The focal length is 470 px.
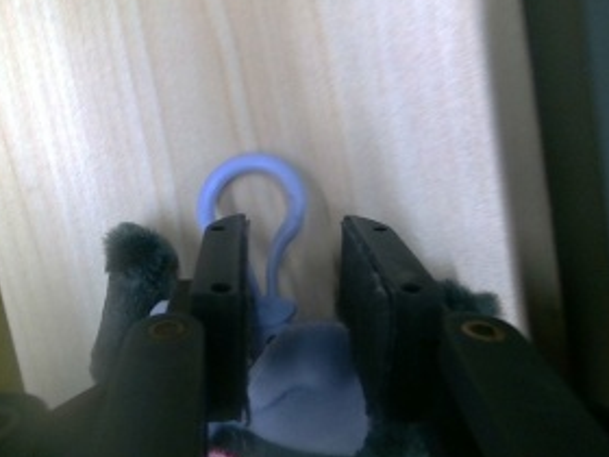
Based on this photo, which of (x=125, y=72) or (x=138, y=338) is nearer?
(x=138, y=338)

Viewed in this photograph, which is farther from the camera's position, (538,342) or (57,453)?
(538,342)

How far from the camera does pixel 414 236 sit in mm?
121

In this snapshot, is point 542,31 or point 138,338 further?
point 542,31

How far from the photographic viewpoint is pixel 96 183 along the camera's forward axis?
5.06 inches

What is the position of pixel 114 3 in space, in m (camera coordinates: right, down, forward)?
(-0.051, -0.061, 0.121)

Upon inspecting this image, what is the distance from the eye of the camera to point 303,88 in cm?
11.9

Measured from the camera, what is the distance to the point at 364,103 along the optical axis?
0.389 ft

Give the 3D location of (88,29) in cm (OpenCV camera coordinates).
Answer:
(-5.9, -5.5, 12.3)

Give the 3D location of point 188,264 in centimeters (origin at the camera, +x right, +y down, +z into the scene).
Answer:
(-3.1, 1.0, 12.5)

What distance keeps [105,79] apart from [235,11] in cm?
4.0

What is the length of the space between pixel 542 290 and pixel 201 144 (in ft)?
0.303

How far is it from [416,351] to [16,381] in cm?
19.6

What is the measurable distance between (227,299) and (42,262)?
8.9 centimetres

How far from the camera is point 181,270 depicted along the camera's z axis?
0.120 meters

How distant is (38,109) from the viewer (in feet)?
0.417

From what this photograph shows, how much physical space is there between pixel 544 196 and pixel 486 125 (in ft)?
0.071

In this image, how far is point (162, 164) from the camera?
0.126 meters

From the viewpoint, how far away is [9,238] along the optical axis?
133 millimetres

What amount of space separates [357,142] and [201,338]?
0.071 meters

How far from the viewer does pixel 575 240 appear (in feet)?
0.382
